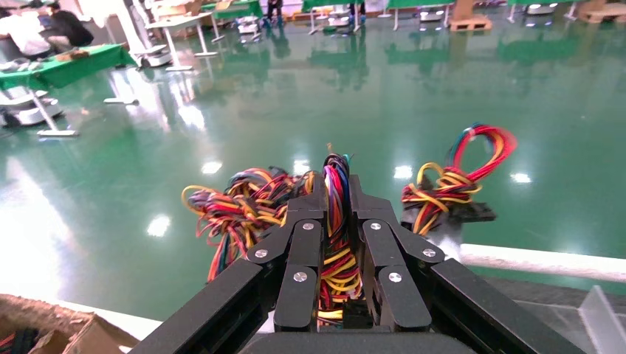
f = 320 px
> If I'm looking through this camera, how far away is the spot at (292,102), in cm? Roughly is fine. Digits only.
320
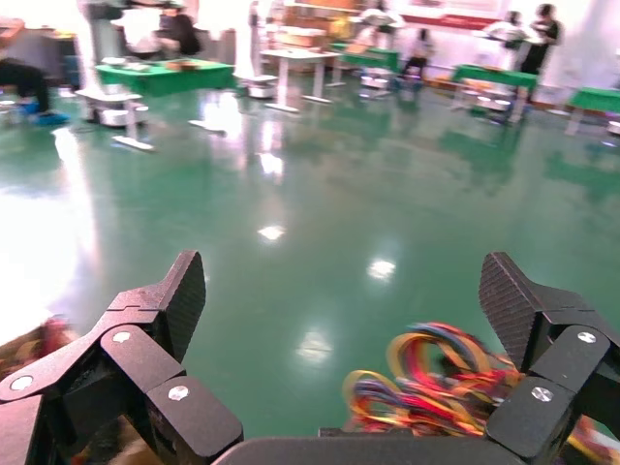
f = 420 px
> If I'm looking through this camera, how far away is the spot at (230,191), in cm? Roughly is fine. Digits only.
298
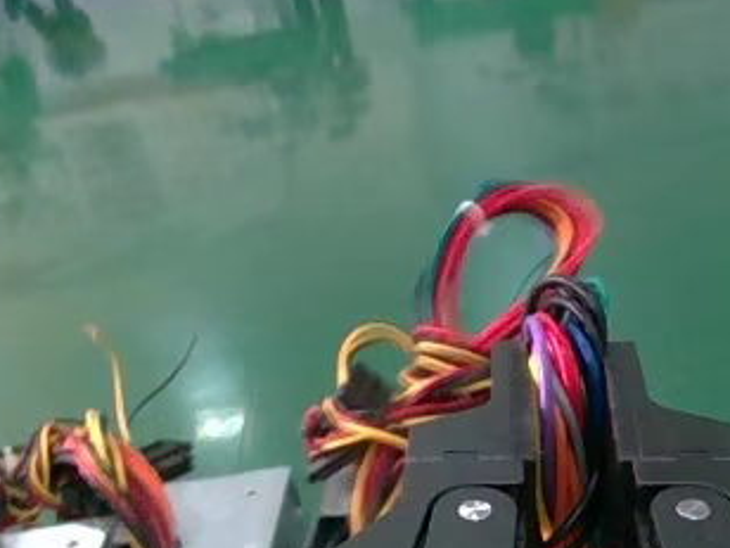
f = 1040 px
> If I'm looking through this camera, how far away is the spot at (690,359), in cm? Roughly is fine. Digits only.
202
